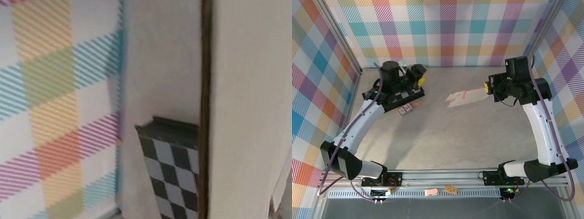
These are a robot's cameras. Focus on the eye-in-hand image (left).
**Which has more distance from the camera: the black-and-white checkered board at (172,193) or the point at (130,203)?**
the point at (130,203)

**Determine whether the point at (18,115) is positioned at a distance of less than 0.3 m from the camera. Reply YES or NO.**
NO

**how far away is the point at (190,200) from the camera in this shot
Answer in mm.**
roughly 648 mm

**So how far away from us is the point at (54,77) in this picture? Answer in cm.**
roughly 67.9 cm

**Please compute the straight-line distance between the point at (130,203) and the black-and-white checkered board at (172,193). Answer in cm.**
roughly 27.1 cm

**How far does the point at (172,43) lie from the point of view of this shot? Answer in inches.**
roughly 23.6 in

